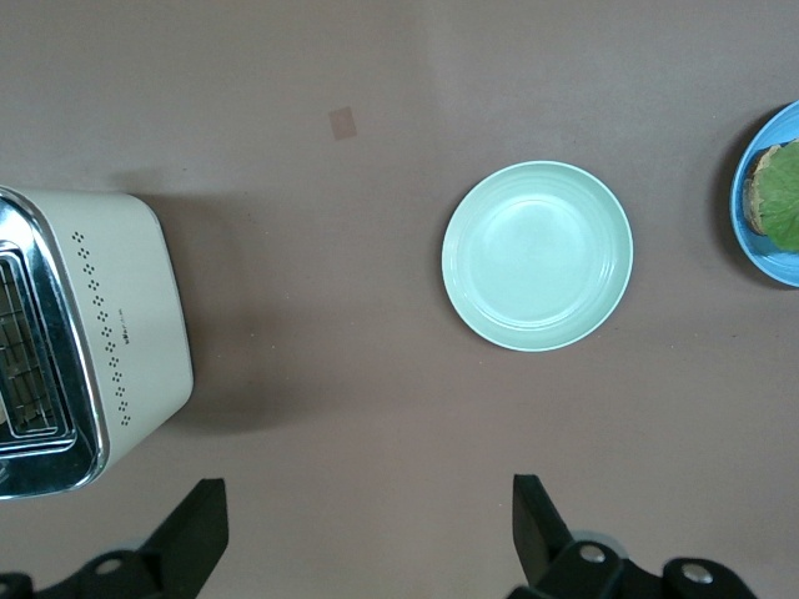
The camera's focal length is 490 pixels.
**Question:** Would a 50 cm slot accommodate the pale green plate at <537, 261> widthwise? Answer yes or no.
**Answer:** yes

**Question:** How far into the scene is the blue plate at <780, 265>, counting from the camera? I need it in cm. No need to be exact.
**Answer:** 51

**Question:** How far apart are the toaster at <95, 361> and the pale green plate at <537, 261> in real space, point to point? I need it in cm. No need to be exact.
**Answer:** 42

